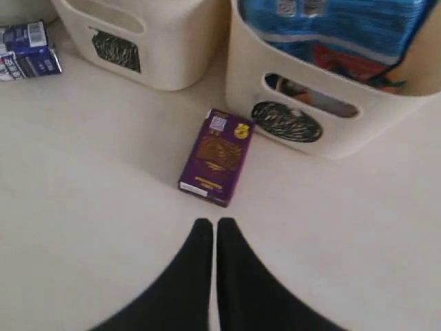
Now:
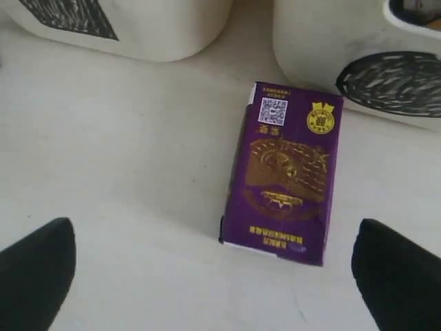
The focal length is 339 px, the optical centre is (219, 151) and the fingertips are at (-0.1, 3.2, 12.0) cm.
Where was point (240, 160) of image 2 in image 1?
[196, 144]
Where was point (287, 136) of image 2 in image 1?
[223, 137]
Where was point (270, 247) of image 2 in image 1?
[204, 187]
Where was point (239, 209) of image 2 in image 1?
[191, 167]
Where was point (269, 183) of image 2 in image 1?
[209, 158]
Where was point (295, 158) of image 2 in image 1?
[225, 148]
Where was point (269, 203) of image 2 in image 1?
[207, 167]
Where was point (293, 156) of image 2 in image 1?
[224, 147]
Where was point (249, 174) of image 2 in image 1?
[200, 152]
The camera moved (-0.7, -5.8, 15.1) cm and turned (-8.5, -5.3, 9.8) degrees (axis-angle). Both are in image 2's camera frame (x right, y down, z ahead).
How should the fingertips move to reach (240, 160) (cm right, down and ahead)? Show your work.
Match in image 1: (196, 144)
Lens distortion: small
Corrected for the turn = (196, 144) rotated by (8.5, 5.3, -9.8) degrees = (222, 95)
Disparity in y = 95 - 160 = -65 px
Pixels from centre = 95 - 151 = -56 px
Depth = (focal length · move down - pixels from centre · move ahead) / disparity = (339 · (-5.8) - (-56) · 15.1) / (-65) = (-1966.2 - (-845.6)) / (-65) = -1120.6 / (-65) = 17.2 cm
Right of the camera = (x - centre x) · depth / focal length = (240 - 219) · 17.2 / 339 = 1.1 cm
Down from the camera = (y - centre y) · depth / focal length = (160 - 151) · 17.2 / 339 = 0.5 cm
Offset = (right, down, depth) - fingertips = (1.1, 0.5, 17.2) - (-0.1, 3.2, 12.0) = (1.2, -2.7, 5.2) cm
Would the fingertips close on that exact spot? no
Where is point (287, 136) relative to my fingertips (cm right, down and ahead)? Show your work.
Match in image 1: (223, 137)
Lens distortion: small
Corrected for the turn = (223, 137) rotated by (8.5, 5.3, -9.8) degrees = (248, 83)
Disparity in y = 83 - 136 = -53 px
Pixels from centre = 83 - 151 = -68 px
Depth = (focal length · move down - pixels from centre · move ahead) / disparity = (339 · (-5.8) - (-68) · 15.1) / (-53) = (-1966.2 - (-1026.8)) / (-53) = -939.4 / (-53) = 17.7 cm
Right of the camera = (x - centre x) · depth / focal length = (287 - 219) · 17.7 / 339 = 3.6 cm
Down from the camera = (y - centre y) · depth / focal length = (136 - 151) · 17.7 / 339 = -0.8 cm
Offset = (right, down, depth) - fingertips = (3.6, -0.8, 17.7) - (-0.1, 3.2, 12.0) = (3.7, -4.0, 5.7) cm
Would the fingertips close on that exact spot? no
